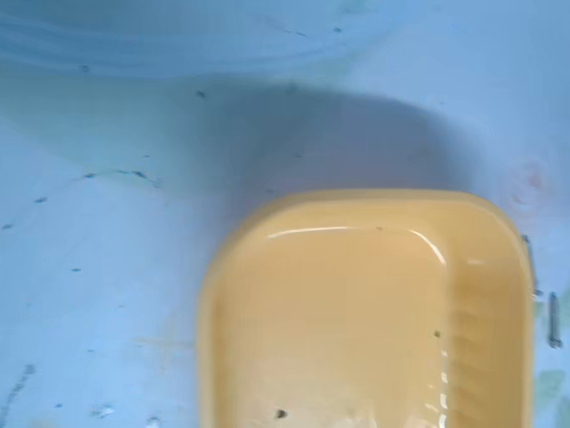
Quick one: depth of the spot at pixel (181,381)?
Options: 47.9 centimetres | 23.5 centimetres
23.5 centimetres
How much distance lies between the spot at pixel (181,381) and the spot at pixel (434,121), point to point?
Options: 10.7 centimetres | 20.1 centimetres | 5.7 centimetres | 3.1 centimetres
20.1 centimetres
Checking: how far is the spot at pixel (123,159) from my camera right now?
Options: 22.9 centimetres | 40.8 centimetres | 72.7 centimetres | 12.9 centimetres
22.9 centimetres
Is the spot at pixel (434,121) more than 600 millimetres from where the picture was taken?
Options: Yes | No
No
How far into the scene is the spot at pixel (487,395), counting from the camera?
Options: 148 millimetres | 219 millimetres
219 millimetres
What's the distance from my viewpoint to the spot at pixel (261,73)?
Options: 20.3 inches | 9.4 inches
9.4 inches
